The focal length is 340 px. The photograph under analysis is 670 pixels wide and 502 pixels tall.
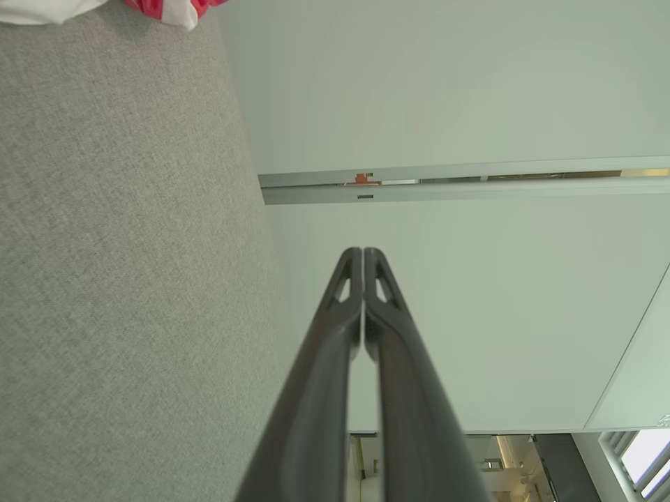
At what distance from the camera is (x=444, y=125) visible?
25.94 inches

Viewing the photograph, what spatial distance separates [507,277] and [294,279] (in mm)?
541

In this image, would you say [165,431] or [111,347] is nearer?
[111,347]

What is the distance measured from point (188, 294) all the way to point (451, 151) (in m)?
0.601

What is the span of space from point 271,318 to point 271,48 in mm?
490

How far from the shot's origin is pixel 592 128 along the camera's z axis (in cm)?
62.3

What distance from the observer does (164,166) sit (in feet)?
0.772

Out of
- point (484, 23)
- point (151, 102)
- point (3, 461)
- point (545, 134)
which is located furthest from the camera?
point (545, 134)

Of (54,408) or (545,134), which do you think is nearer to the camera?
(54,408)

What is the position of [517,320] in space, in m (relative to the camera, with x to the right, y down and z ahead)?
(0.484, 0.183, 0.880)

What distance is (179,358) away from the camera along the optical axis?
0.248 meters

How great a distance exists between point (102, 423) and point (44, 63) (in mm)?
180

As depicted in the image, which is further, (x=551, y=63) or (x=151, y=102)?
(x=551, y=63)

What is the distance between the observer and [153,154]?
0.224 m

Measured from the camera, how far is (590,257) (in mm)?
758

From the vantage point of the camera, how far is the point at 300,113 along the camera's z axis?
2.217 ft

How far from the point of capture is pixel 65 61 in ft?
0.533

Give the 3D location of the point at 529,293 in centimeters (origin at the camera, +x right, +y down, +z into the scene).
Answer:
(48.9, 10.8, 83.2)

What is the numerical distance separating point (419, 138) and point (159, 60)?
545mm

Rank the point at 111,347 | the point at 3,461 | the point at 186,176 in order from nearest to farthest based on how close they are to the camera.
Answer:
the point at 3,461 → the point at 111,347 → the point at 186,176

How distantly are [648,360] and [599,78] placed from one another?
0.796 meters

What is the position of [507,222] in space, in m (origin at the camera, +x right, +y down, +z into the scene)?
(0.390, -0.066, 0.745)

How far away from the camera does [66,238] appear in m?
0.166
